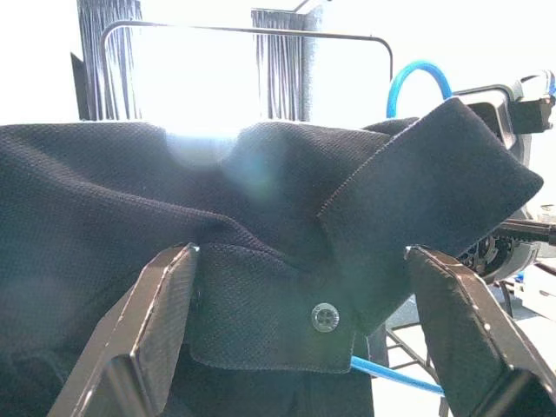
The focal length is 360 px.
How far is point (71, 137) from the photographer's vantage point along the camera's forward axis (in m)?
0.104

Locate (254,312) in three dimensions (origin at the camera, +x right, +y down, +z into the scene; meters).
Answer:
(-0.008, 0.032, 0.108)

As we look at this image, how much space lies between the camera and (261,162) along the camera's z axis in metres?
0.121

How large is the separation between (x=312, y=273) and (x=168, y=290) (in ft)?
0.173

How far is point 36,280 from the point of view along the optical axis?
0.335 feet

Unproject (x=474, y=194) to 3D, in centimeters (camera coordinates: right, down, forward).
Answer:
(6.4, -0.4, 11.7)

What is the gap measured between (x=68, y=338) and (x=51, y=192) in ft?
0.140

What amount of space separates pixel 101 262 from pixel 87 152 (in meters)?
0.033

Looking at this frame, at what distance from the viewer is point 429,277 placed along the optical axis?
0.307 feet

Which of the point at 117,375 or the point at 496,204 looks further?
the point at 496,204

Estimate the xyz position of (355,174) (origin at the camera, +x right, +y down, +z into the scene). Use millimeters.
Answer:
(25, -11, 117)

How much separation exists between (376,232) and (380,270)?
1.3 centimetres

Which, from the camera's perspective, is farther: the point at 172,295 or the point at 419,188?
the point at 419,188

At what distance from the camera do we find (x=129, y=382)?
66 mm

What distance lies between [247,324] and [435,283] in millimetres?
56

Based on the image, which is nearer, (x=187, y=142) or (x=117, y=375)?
(x=117, y=375)

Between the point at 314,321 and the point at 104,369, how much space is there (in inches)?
2.80

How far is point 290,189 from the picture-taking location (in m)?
0.123

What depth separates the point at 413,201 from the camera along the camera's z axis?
11.6 centimetres

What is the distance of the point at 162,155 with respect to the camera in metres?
0.114

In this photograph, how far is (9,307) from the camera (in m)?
0.102
